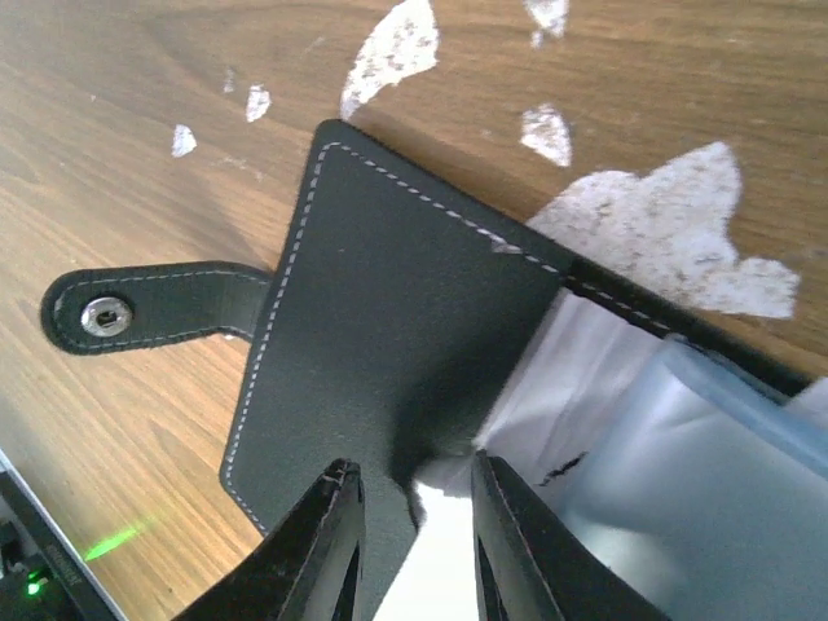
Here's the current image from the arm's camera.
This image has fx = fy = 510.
vector from the fingertips to the round metal stud, camera axes (x right, y down, z forward), in cm?
(-6.8, -3.2, 1.5)
